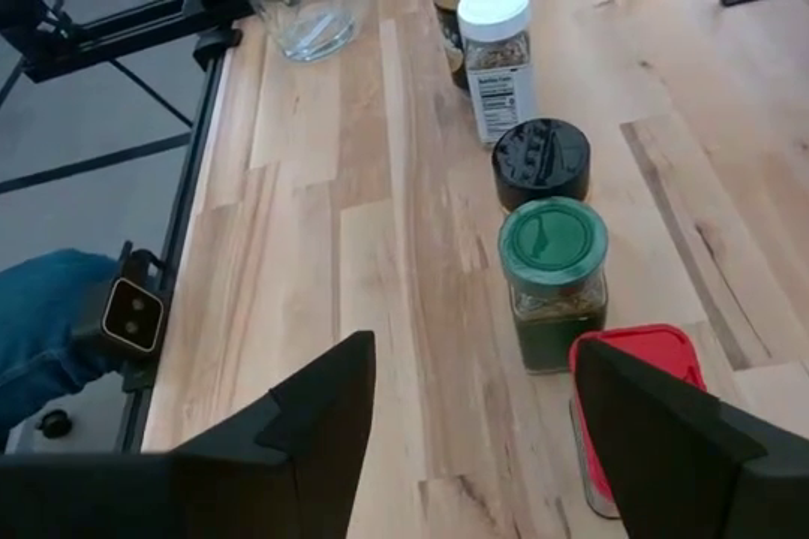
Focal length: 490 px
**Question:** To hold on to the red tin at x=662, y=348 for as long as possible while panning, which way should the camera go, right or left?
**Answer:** right

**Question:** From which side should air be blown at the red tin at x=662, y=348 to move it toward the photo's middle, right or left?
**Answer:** right

